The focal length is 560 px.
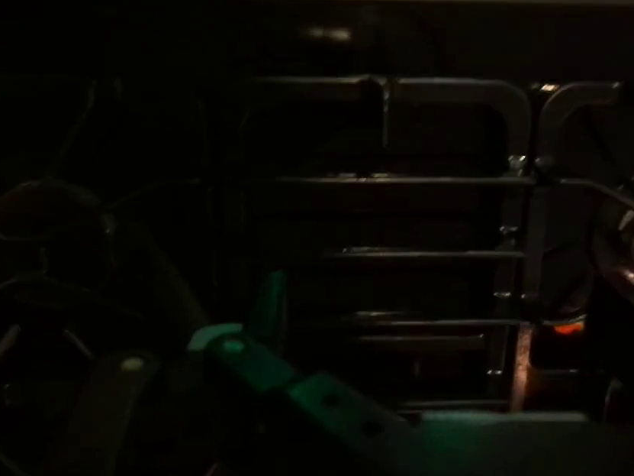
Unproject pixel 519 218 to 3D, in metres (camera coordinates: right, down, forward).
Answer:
(0.144, -0.014, 0.394)

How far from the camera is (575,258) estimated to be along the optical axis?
1.366 ft

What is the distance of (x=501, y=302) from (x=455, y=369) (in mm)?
66

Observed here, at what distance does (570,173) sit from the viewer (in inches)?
15.29

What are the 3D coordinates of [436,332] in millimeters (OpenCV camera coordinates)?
(88, 70, 414)

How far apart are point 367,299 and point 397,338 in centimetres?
3.6

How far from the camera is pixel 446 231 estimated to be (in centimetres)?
40.3

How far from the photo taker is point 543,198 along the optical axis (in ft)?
1.270

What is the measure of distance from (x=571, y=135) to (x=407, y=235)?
134 millimetres

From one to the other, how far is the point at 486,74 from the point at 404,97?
0.058 m

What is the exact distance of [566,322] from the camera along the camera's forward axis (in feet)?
1.355

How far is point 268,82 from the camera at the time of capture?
0.366 m

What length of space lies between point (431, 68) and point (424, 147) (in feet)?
0.173

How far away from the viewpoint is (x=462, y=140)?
38.9 centimetres

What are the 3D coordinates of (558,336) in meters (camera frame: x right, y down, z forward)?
(0.183, 0.075, 0.421)

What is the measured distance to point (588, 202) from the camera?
1.321 ft

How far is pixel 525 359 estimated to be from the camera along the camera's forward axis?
417 millimetres

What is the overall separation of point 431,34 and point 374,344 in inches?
8.71
